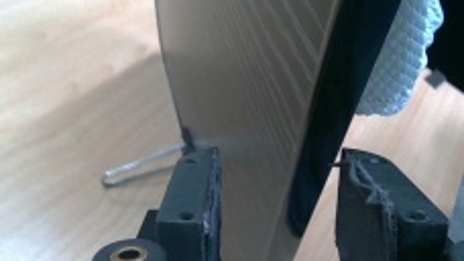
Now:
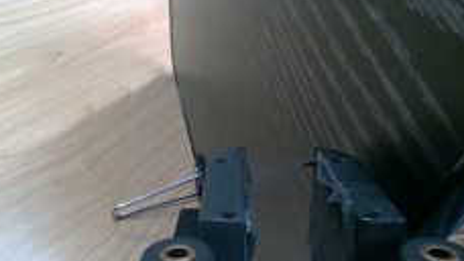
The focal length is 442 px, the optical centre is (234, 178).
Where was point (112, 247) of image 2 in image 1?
[101, 213]
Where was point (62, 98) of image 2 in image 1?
[47, 77]
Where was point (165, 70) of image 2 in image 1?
[150, 47]
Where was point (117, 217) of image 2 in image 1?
[105, 184]
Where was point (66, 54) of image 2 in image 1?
[50, 35]
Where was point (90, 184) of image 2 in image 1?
[78, 156]
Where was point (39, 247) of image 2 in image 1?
[32, 214]
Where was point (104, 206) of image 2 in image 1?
[93, 176]
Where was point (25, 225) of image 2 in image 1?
[18, 194]
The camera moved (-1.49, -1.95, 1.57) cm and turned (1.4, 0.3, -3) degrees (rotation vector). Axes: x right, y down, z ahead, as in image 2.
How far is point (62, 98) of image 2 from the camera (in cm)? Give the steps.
Match in image 1: (47, 77)
Lens distortion: small
Corrected for the turn = (47, 77) rotated by (-1.4, -0.3, 3) degrees = (51, 78)
Disparity in y = 78 - 98 = -20 px
Pixels from centre = 78 - 178 = -100 px
Depth = (focal length · move down - pixels from centre · move ahead) / disparity = (442 · (-1.95) - (-100) · 1.57) / (-20) = (-861.9 - (-157)) / (-20) = -704.9 / (-20) = 35.2 cm
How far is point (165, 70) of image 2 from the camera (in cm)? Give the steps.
Match in image 1: (150, 47)
Lens distortion: small
Corrected for the turn = (150, 47) rotated by (-1.4, -0.3, 3) degrees = (155, 54)
Disparity in y = 54 - 70 = -16 px
Pixels from centre = 54 - 178 = -124 px
Depth = (focal length · move down - pixels from centre · move ahead) / disparity = (442 · (-1.95) - (-124) · 1.57) / (-16) = (-861.9 - (-194.68)) / (-16) = -667.22 / (-16) = 41.7 cm
